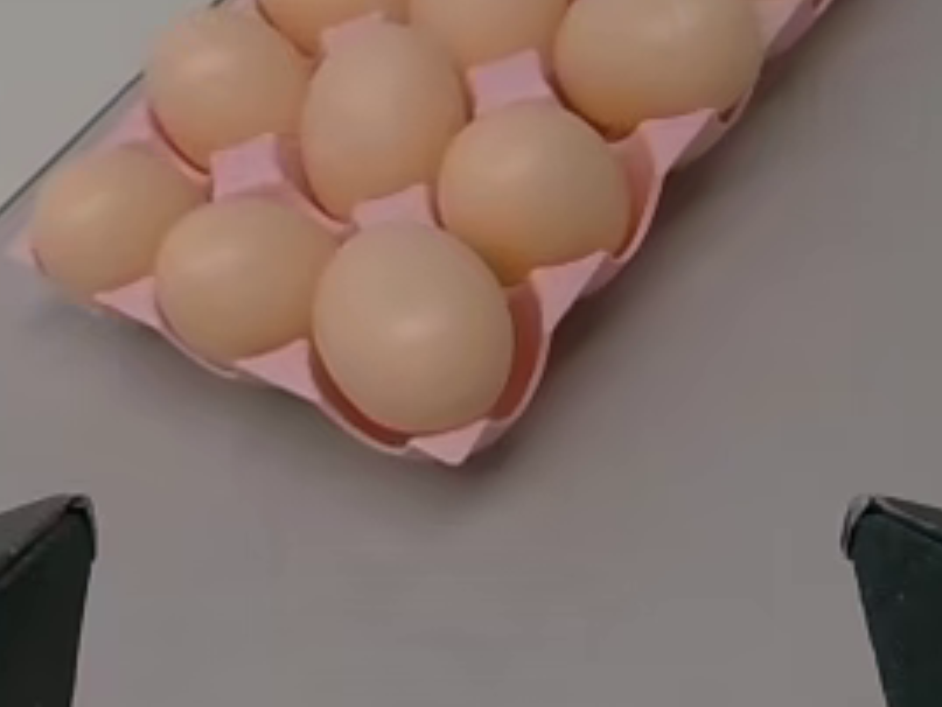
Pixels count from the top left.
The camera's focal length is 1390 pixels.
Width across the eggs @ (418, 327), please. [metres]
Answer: Approximately 0.04 metres.
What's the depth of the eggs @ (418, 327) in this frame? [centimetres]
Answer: Roughly 28 centimetres from the viewpoint.
